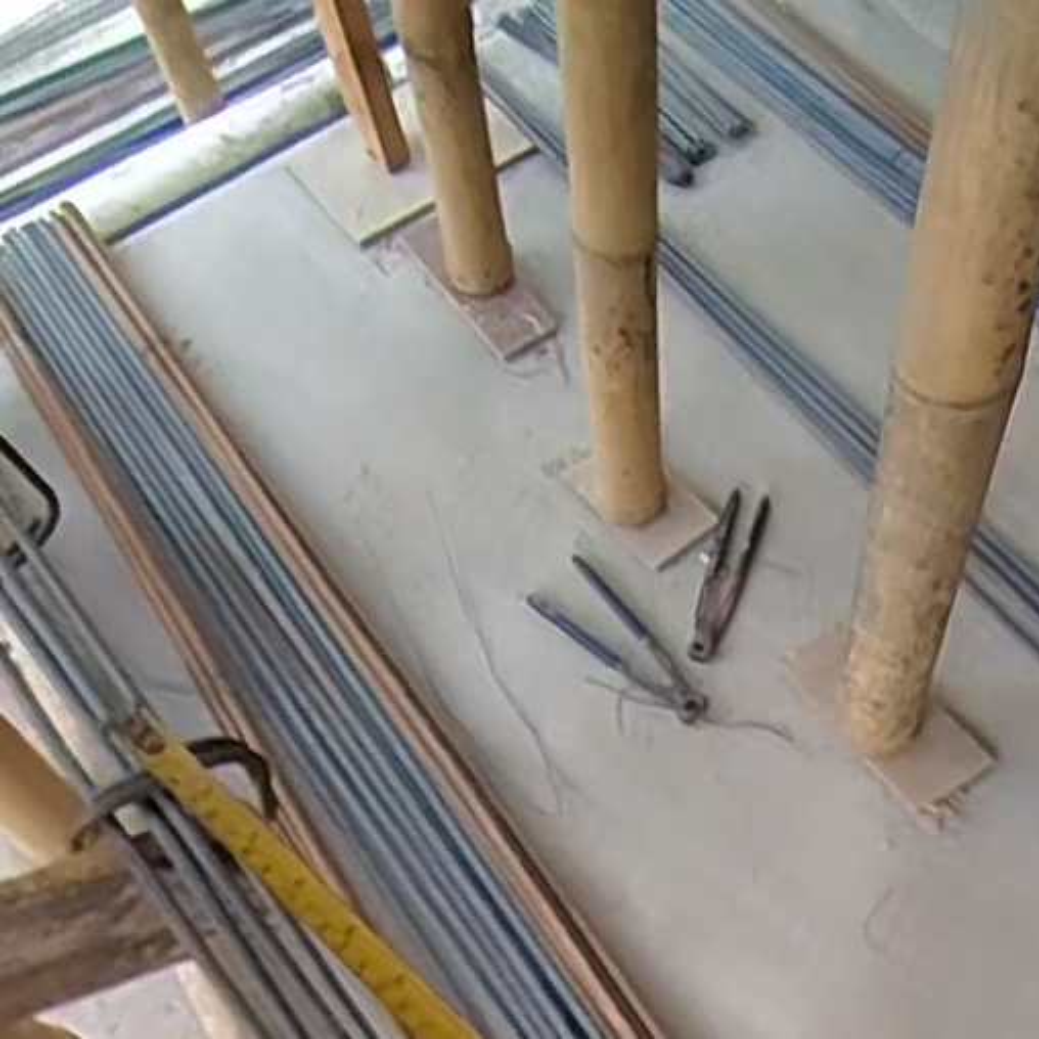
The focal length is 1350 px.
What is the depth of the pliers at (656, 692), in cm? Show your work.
Edge pixels: (526, 595), (705, 713)
Physical span across the line of sight ≈ 24.4 cm
Apparent span = sqrt((705 - 526)^2 + (713 - 595)^2) = 214 px
Distance = focal length * physical span / apparent span = 1350 * 24.4 / 214 = 153.9 cm
